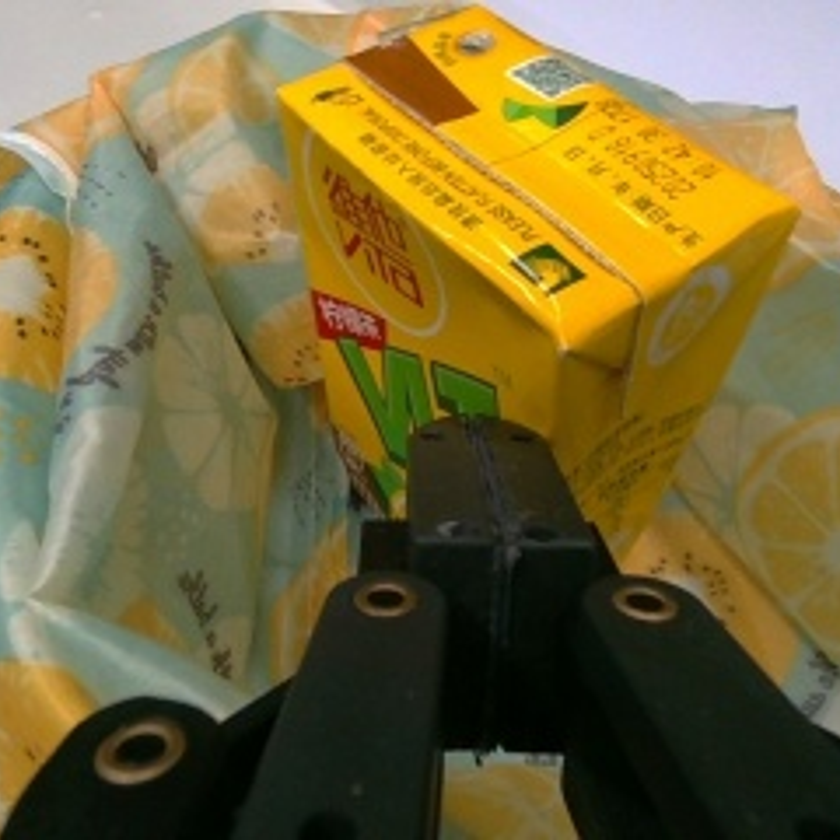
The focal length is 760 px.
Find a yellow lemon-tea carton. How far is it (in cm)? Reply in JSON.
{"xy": [540, 246], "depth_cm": 9.6}
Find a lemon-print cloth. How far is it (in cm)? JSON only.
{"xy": [89, 558], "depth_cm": 9.9}
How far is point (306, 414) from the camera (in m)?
0.188
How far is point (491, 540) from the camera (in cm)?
7.2
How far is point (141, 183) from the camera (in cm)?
15.1
